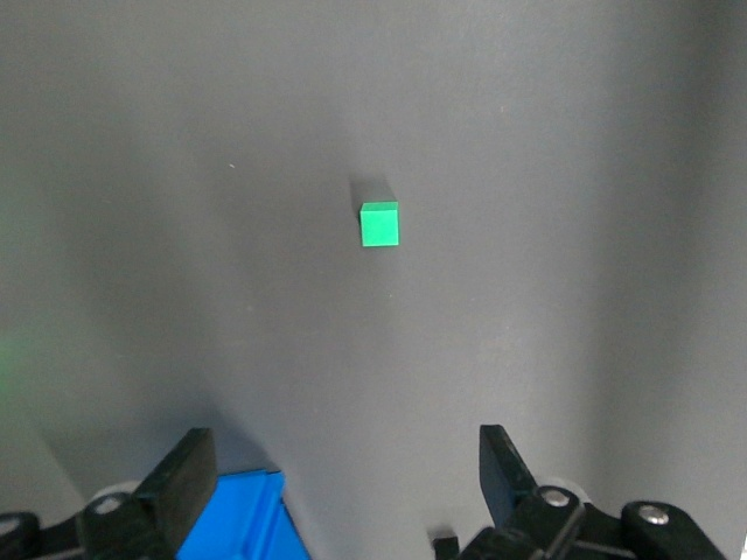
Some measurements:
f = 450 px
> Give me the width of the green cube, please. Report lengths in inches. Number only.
1.4
